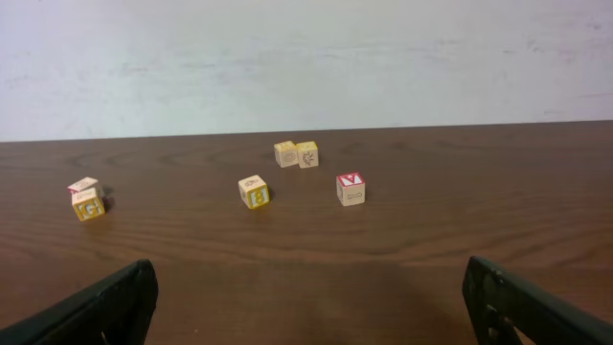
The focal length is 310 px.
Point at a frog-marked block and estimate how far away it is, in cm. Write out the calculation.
Position in the image: (252, 186)
Endpoints: (248, 177), (260, 206)
Size in the image = √((260 - 248)² + (206 - 177)²) = 31 px
True size ≈ 4.1 cm
Depth = focal length × true size / size in the image = 310 × 4.1 / 31 = 41.0 cm
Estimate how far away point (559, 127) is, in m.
0.536
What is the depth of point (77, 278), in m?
0.329
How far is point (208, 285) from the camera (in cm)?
30.9
